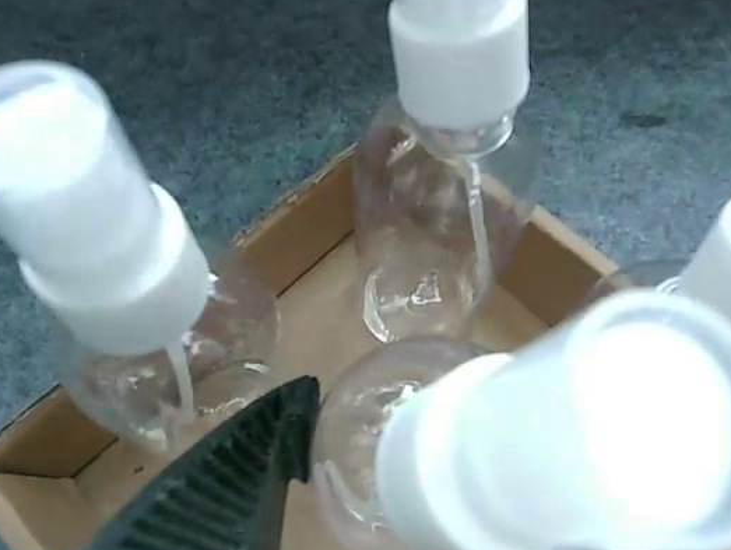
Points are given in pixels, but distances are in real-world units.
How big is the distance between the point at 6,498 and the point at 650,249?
0.684ft

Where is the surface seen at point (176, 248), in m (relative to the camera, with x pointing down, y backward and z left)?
(-0.004, -0.088, 0.026)

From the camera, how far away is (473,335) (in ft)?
0.678

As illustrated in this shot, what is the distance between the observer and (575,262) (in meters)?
0.179

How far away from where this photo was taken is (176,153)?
0.235m

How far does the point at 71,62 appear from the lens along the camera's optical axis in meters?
0.251

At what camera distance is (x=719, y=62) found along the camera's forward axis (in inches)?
10.25

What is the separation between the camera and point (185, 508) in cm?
8.2

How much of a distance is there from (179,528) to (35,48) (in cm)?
23.8

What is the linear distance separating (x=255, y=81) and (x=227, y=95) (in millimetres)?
13

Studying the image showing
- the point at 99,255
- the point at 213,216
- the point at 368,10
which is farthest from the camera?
the point at 368,10

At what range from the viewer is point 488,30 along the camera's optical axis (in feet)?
0.320

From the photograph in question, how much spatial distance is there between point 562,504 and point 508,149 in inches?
3.35

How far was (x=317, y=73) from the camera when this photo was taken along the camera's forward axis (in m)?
0.253

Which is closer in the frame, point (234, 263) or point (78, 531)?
point (234, 263)

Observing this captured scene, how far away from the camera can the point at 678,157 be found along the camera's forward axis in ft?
0.788

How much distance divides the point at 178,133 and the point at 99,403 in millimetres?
155

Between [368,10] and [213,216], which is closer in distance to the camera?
[213,216]

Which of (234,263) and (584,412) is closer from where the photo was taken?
(584,412)

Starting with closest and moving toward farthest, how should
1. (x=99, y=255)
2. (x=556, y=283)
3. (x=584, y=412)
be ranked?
(x=584, y=412) → (x=99, y=255) → (x=556, y=283)

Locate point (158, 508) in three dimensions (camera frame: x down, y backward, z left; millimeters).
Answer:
(29, -80, 26)

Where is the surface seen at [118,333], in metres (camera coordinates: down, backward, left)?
(0.008, -0.091, 0.035)

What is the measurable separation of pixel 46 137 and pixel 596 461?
2.45 inches
